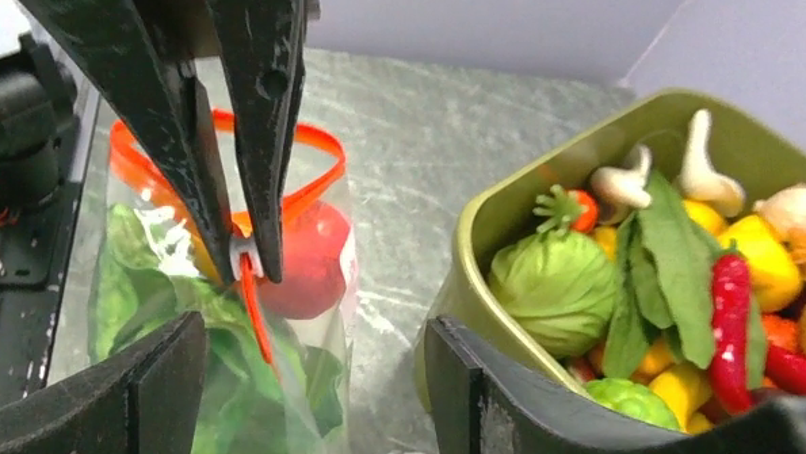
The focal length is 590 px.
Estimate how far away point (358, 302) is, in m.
0.52
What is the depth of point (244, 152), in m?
0.16
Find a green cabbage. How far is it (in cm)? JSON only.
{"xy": [556, 278], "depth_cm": 42.6}
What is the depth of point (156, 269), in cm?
21.7
